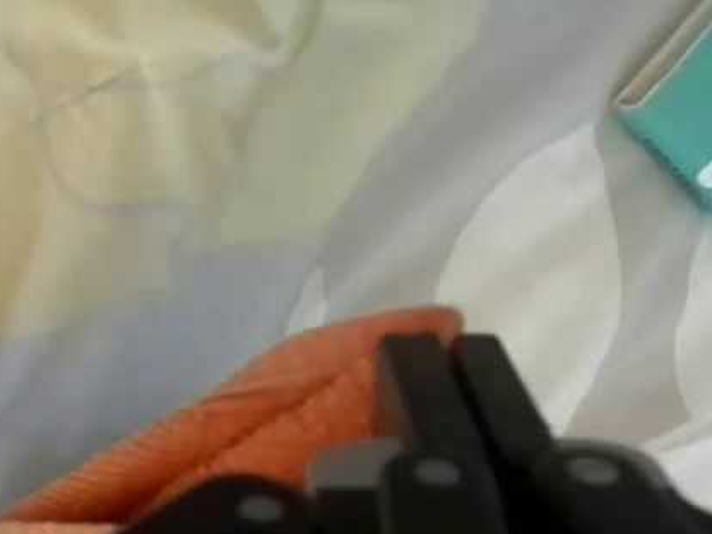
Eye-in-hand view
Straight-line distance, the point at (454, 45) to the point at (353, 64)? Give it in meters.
0.041 m.
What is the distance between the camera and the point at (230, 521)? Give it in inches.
4.6 in.
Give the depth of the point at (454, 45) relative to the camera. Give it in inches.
19.7 in.
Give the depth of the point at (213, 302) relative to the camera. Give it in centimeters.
49.0 cm.
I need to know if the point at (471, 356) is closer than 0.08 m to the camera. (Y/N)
N.
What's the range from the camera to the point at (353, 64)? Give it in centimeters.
49.0 cm.
